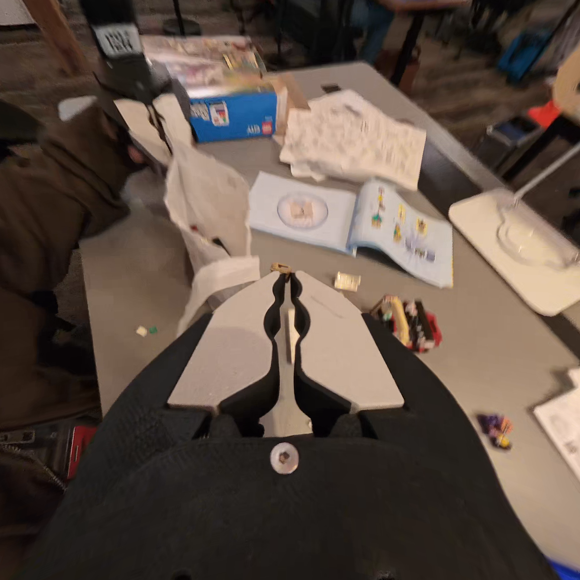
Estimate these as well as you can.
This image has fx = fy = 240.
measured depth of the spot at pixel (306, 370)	7 centimeters.
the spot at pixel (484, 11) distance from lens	325 centimeters.
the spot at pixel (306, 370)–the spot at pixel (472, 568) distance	5 centimeters.
